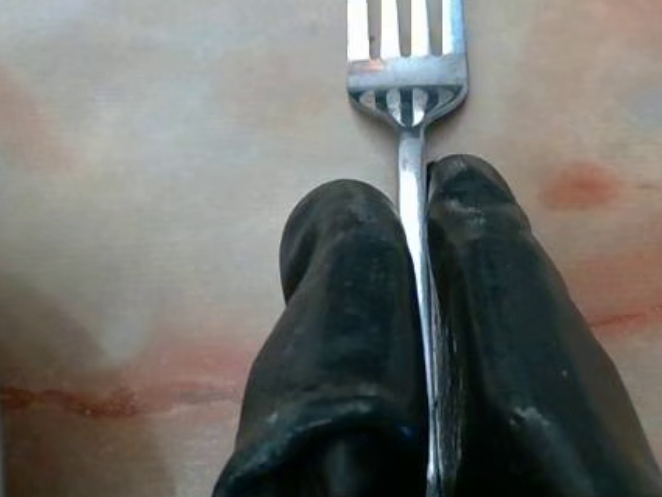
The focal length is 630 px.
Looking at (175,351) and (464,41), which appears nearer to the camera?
(175,351)

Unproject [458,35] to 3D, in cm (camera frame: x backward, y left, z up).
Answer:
(-13.1, -2.7, 4.4)

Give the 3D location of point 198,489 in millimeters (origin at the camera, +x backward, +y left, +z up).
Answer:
(-85, 18, -32)

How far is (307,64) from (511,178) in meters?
0.047

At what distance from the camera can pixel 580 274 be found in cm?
9.8

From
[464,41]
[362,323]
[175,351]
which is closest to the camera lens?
[362,323]

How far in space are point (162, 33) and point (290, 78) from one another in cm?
3.1

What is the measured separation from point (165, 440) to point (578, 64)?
3.97 inches

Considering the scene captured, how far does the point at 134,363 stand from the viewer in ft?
0.315

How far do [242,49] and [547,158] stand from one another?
64 millimetres

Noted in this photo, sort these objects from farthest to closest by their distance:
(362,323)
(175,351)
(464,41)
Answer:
1. (464,41)
2. (175,351)
3. (362,323)

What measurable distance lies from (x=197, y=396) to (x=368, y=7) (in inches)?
3.53

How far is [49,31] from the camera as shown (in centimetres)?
14.0

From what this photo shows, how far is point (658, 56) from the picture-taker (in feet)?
0.400

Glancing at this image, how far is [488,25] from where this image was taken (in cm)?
12.9

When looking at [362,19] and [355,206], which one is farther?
[362,19]

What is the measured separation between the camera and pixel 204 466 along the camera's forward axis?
0.086 m

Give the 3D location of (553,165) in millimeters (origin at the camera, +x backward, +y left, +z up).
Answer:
(-110, -40, 15)

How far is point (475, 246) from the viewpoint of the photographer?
0.088m

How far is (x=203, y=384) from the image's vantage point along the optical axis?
93 millimetres

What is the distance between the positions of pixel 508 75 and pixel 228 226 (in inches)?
2.41

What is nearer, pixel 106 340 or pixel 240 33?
pixel 106 340

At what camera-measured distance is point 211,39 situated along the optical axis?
0.133 metres
